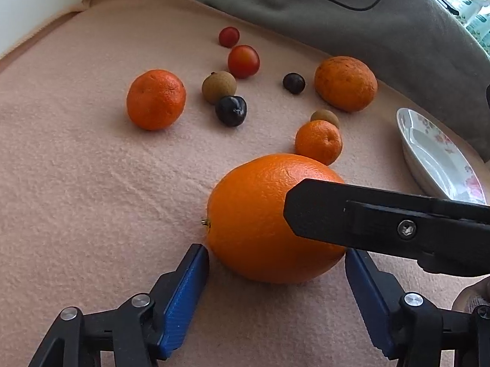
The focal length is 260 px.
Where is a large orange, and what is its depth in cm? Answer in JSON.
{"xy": [250, 236], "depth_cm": 10.0}
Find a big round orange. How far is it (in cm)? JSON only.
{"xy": [154, 102], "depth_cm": 14.4}
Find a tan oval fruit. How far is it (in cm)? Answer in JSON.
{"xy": [219, 85], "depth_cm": 19.4}
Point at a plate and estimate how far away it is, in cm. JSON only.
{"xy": [443, 172], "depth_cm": 32.3}
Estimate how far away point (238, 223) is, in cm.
10.2
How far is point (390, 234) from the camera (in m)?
0.065
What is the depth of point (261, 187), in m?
0.106
